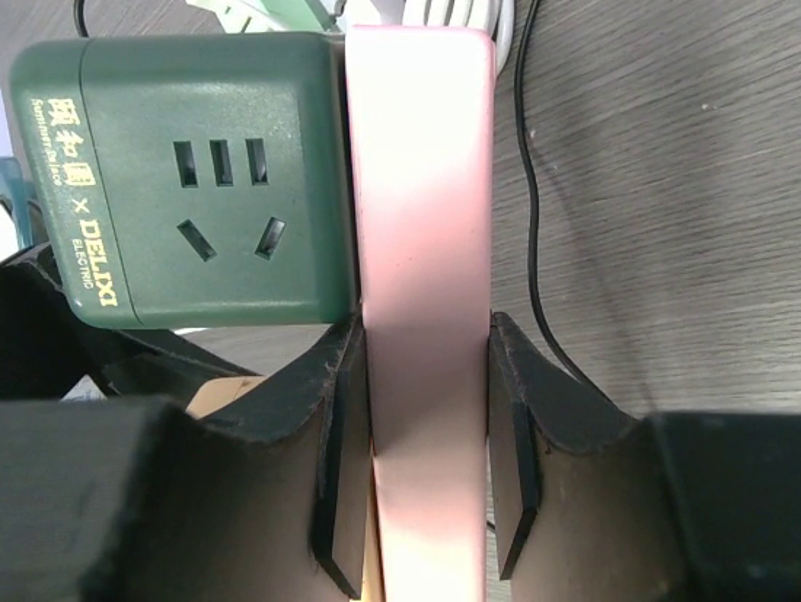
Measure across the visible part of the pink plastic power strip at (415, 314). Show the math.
True size ≈ 2.6 cm
Edges: (364, 314), (488, 314)
Apparent size = 488 − 364 = 124 px
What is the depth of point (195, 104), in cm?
9.6
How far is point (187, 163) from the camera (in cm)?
10.0
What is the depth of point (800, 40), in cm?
18.5
